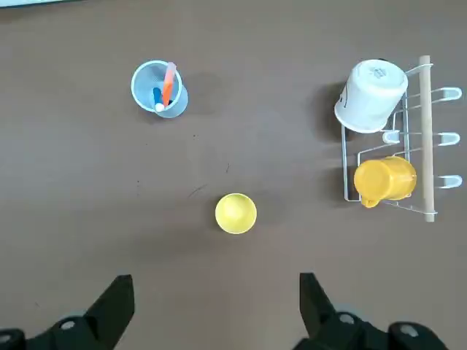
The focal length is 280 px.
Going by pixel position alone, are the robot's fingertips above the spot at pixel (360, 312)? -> Yes.
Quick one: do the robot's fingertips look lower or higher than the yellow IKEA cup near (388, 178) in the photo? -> Lower.
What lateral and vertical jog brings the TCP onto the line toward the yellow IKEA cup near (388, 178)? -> 24.5 cm to the right, 1.9 cm up.
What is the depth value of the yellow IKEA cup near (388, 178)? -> 43.3 cm.
